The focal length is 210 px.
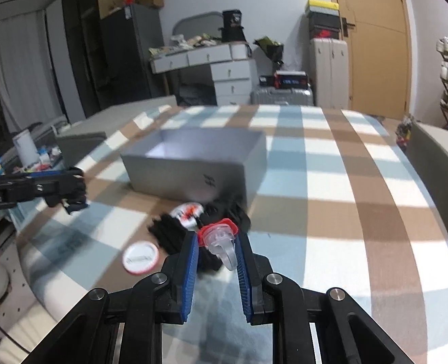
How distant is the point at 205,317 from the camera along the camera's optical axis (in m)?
0.14

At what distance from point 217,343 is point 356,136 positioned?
0.44 meters

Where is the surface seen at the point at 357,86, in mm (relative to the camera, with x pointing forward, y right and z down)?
(1678, 1397, -999)

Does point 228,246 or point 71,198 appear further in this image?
point 71,198

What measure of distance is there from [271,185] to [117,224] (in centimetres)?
21.1

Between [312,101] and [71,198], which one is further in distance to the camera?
[312,101]

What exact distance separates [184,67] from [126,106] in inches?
45.91

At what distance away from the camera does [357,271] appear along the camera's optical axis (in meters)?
0.15

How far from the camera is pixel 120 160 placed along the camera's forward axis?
1.359 ft

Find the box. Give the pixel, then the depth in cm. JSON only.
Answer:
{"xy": [192, 173], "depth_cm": 23.2}

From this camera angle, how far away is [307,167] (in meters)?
0.30

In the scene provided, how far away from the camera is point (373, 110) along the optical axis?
1.74 m

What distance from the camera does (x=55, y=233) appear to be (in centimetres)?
23.5

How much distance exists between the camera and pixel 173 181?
252 mm

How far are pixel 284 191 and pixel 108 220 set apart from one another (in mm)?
239

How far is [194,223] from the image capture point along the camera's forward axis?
0.22 metres

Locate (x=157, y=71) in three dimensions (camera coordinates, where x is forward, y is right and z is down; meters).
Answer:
(1.779, -0.646, -1.095)

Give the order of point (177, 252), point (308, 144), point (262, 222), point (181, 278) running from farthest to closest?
point (308, 144) → point (262, 222) → point (177, 252) → point (181, 278)

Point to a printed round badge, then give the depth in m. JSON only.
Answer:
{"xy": [186, 211], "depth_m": 0.241}
